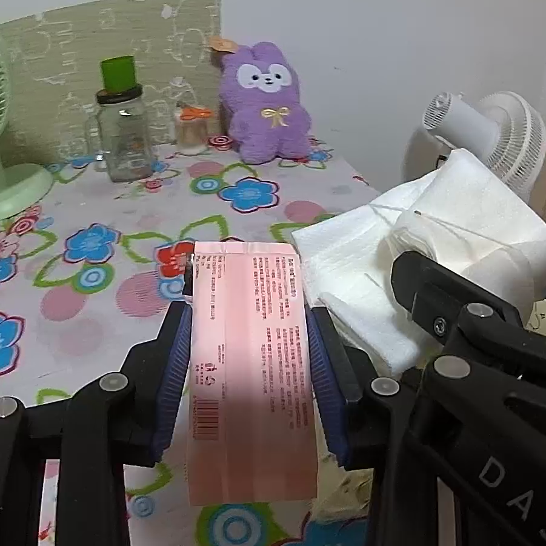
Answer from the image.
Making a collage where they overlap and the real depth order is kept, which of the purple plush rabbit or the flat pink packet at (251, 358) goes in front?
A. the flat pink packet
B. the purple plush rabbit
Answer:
A
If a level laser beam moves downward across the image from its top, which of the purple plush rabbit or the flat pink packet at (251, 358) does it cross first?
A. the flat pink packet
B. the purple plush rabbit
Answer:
B
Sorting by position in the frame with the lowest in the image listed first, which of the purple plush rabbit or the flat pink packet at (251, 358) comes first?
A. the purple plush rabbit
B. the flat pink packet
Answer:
B
